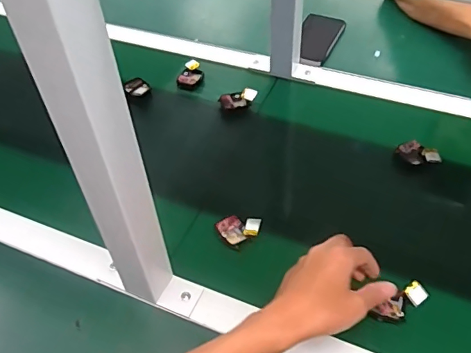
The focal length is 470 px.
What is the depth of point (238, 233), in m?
0.562
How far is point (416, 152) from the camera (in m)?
0.630
